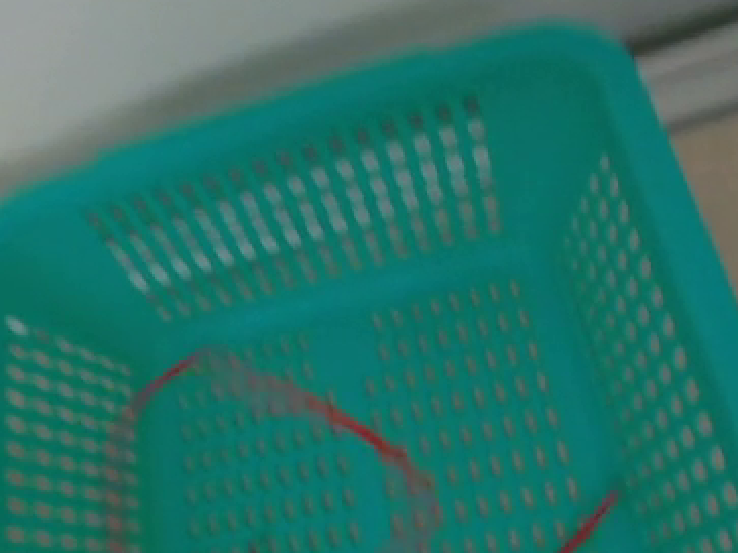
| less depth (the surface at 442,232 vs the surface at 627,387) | surface at 627,387 |
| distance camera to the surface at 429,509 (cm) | 33.1 |
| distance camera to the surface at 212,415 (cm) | 36.7 |
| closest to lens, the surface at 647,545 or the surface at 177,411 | surface at 647,545 |
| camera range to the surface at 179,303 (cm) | 37.5 |
